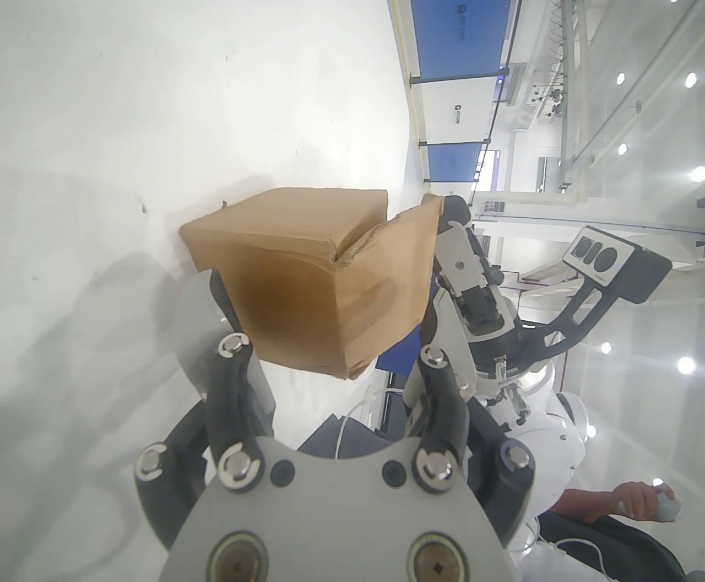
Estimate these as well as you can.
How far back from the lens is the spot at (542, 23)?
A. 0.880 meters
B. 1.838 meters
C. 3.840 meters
C. 3.840 meters
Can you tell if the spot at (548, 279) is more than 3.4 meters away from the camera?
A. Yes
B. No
A. Yes
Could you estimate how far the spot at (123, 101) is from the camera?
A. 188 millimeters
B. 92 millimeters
B. 92 millimeters
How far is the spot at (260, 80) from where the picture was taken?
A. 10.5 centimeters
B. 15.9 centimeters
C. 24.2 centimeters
B. 15.9 centimeters
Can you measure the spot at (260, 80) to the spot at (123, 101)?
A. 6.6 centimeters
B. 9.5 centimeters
B. 9.5 centimeters
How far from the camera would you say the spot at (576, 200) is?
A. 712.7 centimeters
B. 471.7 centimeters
B. 471.7 centimeters
